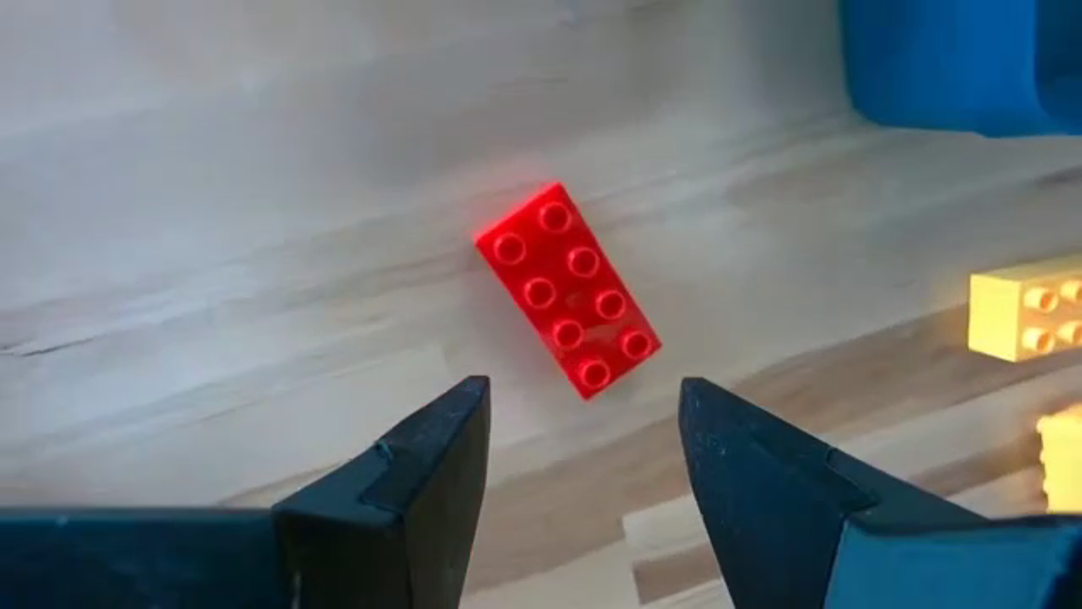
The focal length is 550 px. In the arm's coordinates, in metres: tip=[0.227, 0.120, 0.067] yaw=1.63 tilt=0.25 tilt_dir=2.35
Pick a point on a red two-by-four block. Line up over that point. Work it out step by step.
Red two-by-four block: pixel (567, 290)
Spot straight below the gripper: (538, 331)
Error right in the picture ≈ 0.009 m
Error up in the picture ≈ 0.014 m
Picture right, in the arm's axes = (cos(yaw), sin(yaw)) = (cos(1.63), sin(1.63)) = (-0.059, 0.998)
Picture up, in the arm's axes = (-sin(yaw), cos(yaw)) = (-0.998, -0.059)
Move = error right · picture right + error up · picture up = 0.009 · (-0.059, 0.998) + 0.014 · (-0.998, -0.059) = (-0.015, 0.008) m
Goal = tip + move = (0.227, 0.120) + (-0.015, 0.008) = (0.212, 0.128) m
Distance to move = √((-0.015)² + 0.008²) = 0.017 m
Lined up before the move (within 0.02 m)? 0.017 < 0.02, so yes
